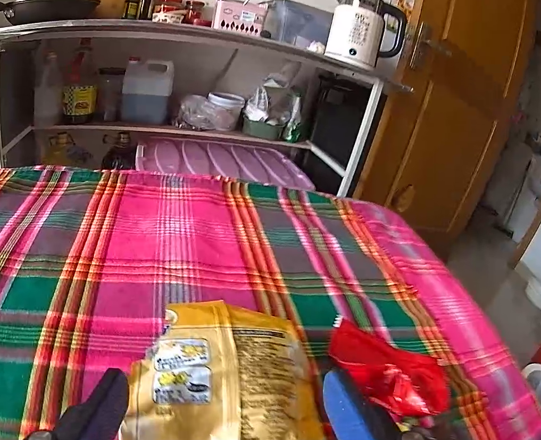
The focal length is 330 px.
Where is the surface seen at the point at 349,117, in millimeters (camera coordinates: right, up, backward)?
(288, 377, -1128)

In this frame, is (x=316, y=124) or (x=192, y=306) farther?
(x=316, y=124)

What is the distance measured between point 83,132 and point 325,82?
0.911 m

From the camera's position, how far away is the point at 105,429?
0.229 ft

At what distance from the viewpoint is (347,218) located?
397 mm

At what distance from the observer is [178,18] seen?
0.846 meters

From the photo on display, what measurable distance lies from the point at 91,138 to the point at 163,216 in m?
0.887

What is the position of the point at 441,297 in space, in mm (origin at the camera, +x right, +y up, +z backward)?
(186, -73, -310)

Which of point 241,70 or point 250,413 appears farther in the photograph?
point 241,70

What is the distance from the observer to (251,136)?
1117 millimetres

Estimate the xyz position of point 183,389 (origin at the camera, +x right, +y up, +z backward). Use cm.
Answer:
(-4.0, -7.8, -13.3)

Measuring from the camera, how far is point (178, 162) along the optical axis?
0.929 metres

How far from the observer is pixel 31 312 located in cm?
15.8

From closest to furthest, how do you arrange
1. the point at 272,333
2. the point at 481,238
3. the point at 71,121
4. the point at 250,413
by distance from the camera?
the point at 250,413, the point at 272,333, the point at 71,121, the point at 481,238

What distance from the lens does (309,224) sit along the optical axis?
0.358m

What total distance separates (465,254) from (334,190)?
4.441ft

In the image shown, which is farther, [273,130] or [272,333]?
[273,130]

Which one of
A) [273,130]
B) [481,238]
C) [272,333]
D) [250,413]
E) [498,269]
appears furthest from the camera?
[481,238]

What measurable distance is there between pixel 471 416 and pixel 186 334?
0.219 meters

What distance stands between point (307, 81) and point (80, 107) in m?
0.831

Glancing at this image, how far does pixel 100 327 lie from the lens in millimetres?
169

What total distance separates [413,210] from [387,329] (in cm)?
116.4

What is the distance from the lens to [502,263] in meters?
2.092
